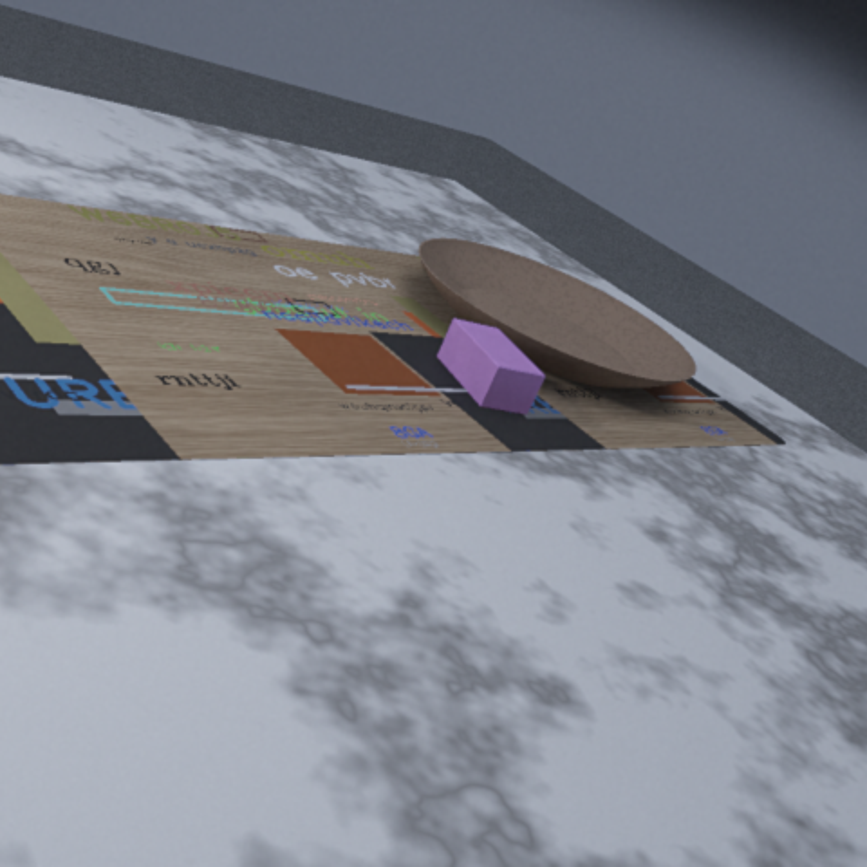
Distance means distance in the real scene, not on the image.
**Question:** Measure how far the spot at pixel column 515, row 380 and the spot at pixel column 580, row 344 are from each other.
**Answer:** around 21 centimetres

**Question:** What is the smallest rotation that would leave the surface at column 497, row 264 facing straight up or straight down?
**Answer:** around 37 degrees

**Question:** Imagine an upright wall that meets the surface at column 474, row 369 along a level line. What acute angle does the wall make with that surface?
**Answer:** around 0 degrees

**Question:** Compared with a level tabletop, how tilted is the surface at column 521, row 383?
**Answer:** around 90 degrees

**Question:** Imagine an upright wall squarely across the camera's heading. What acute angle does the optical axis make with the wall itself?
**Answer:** around 68 degrees

